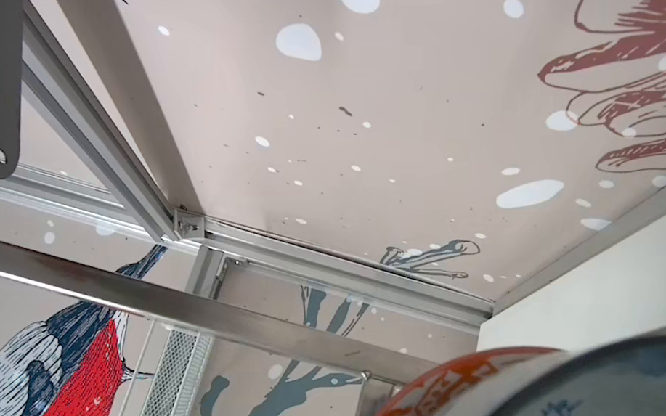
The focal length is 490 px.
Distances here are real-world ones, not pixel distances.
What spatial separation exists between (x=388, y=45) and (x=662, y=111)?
16.1cm

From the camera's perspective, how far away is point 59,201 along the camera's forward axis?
65.8 centimetres

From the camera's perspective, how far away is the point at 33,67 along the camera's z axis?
1.142 feet

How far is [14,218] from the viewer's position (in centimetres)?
67.7

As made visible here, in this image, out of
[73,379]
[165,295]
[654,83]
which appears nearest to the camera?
[165,295]

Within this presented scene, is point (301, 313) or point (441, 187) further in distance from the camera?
point (301, 313)

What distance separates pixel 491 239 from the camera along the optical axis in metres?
0.469

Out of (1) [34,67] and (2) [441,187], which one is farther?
(2) [441,187]

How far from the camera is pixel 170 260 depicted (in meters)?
0.660

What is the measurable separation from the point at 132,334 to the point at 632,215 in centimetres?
57.0

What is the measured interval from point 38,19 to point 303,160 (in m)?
0.206

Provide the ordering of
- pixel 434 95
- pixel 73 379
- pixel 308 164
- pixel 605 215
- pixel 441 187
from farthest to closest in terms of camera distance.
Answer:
pixel 73 379 > pixel 308 164 > pixel 441 187 > pixel 605 215 > pixel 434 95

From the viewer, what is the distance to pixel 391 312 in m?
0.642

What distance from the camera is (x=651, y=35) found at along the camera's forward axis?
0.240m

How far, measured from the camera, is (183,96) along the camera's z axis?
43.5 cm

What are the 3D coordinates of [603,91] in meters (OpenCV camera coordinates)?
(0.154, -0.060, 0.278)

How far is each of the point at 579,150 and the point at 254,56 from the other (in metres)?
0.229

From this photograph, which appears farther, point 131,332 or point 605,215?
point 131,332

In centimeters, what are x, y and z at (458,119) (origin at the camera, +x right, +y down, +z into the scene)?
(8.8, -5.5, 34.3)

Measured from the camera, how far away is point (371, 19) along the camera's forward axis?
11.78 inches

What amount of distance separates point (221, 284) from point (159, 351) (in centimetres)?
10.8

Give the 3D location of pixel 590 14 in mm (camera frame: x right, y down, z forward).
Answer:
(126, -87, 246)

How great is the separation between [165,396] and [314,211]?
0.875ft
